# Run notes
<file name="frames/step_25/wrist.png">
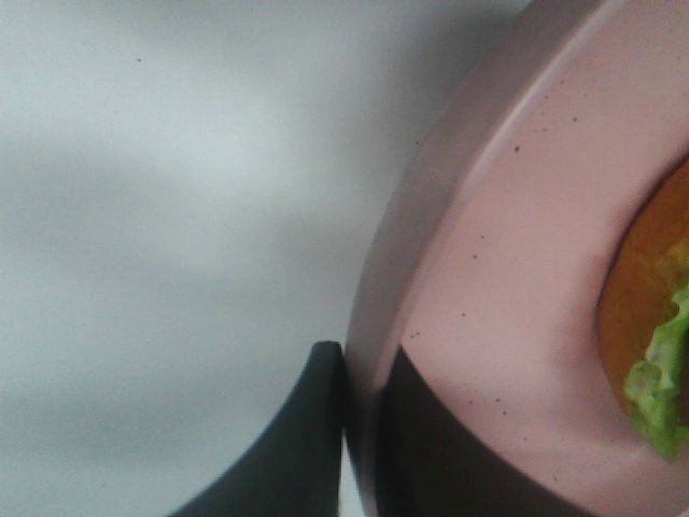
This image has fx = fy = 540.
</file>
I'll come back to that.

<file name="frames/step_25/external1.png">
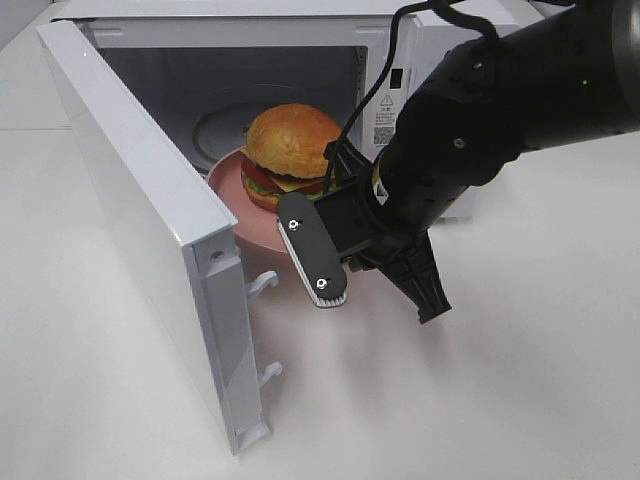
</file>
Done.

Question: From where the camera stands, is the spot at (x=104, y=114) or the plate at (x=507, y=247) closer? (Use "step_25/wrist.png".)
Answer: The plate at (x=507, y=247).

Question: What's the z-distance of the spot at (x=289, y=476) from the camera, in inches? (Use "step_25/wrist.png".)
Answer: 2.7 in.

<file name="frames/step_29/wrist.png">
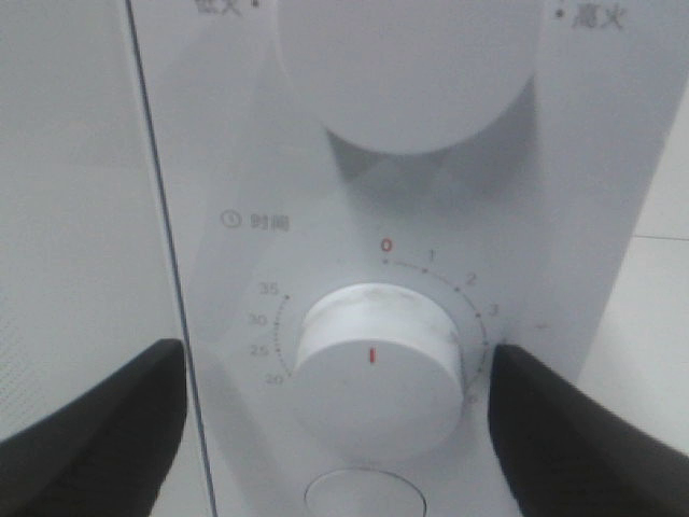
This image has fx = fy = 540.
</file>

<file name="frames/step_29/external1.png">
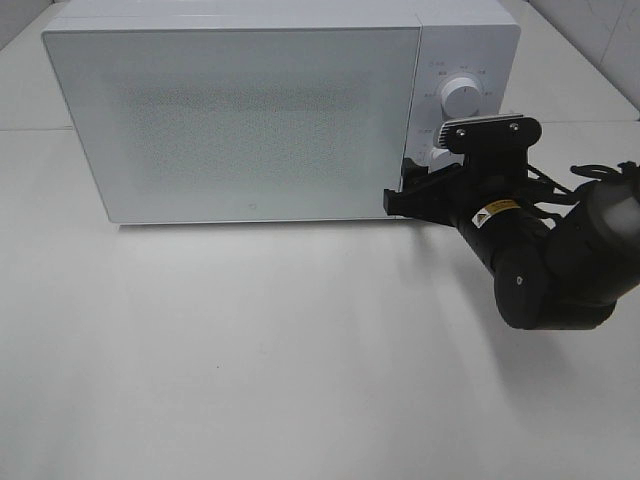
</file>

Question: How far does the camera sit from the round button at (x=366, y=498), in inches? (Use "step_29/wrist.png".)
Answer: 6.0 in.

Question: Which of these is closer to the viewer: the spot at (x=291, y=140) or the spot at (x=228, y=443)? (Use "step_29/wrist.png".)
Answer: The spot at (x=291, y=140).

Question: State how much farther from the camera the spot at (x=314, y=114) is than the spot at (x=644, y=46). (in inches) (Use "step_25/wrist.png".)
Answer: 2.9 in.

